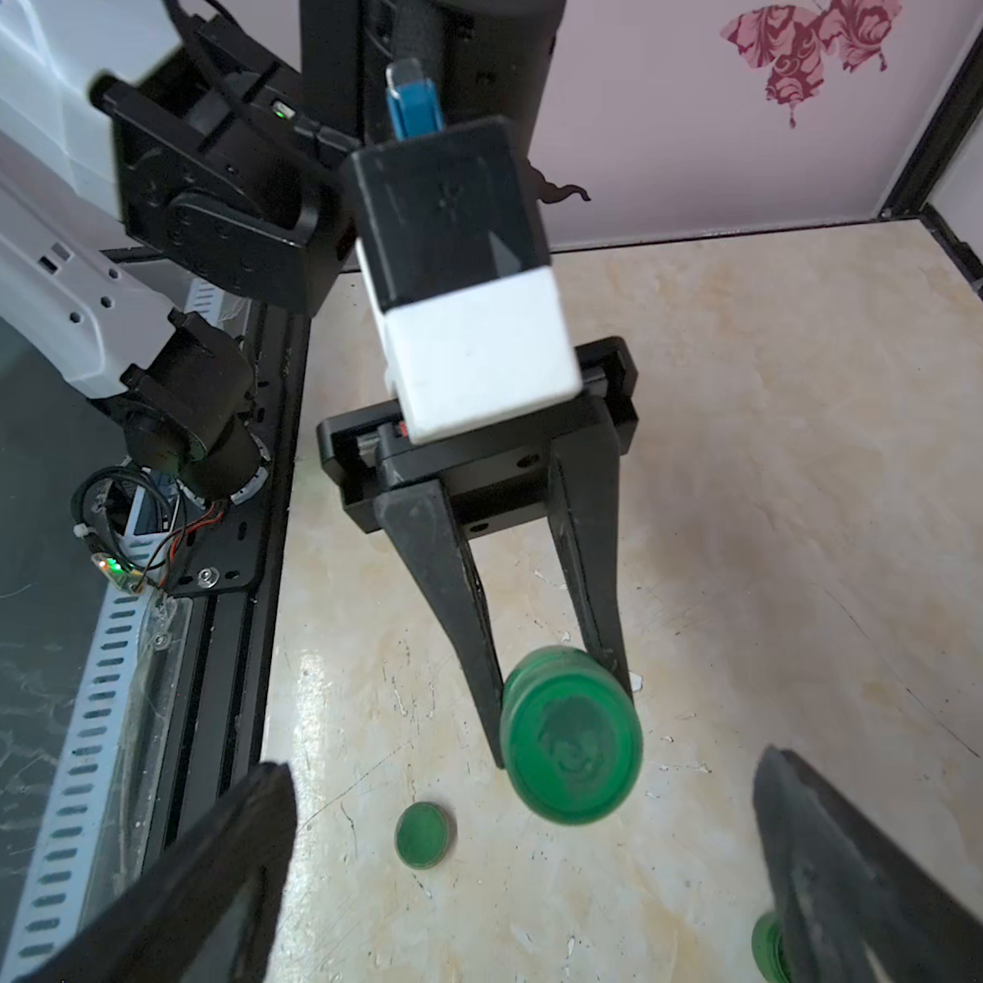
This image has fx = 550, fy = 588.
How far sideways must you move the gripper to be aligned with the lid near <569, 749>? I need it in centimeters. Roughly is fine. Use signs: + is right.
1
